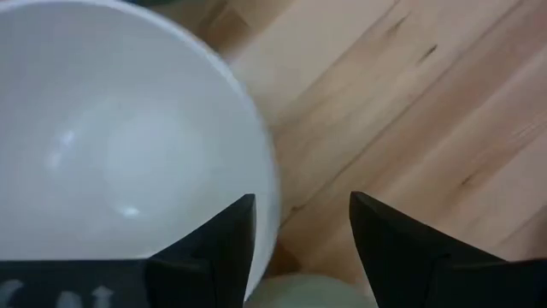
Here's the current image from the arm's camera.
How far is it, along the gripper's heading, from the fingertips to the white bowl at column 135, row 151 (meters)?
Approx. 0.067 meters.
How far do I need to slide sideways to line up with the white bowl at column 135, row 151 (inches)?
Best guess: 3.9 inches to the left.
